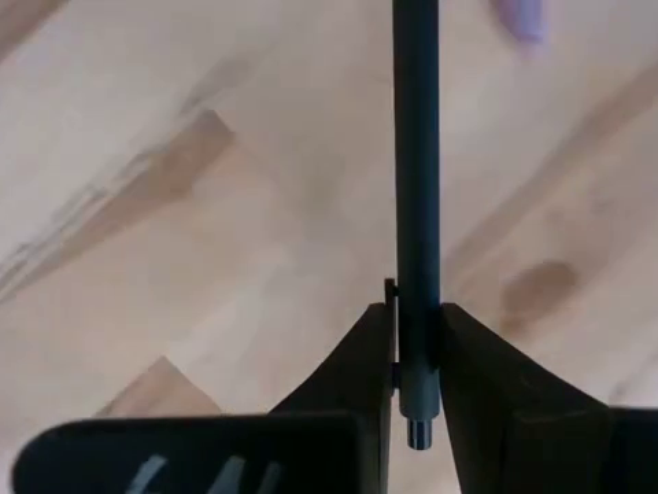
Operator: What's the distance to the point at <225, 295> from the camera position? A rough figure will do.
Robot: around 14 centimetres
Operator: Quick one: depth of the point at <542, 176>? A rough figure will do.
Robot: around 13 centimetres
Operator: How far into the scene is the point at <247, 332>, counting from the camera? A rough figure will do.
Robot: around 14 centimetres
Operator: camera to the point at <58, 412> distance pls
A rough figure will do.
Robot: around 14 centimetres
Operator: Along the viewing direction, how far away is the point at <218, 320>? A rough figure will do.
Robot: around 14 centimetres
Operator: From the viewpoint of this shot, is the point at <347, 229> under 10 centimetres away? Answer yes or no.
Robot: no
Operator: What's the camera depth reading for the point at <228, 412>? A rough figure will do.
Robot: around 14 centimetres
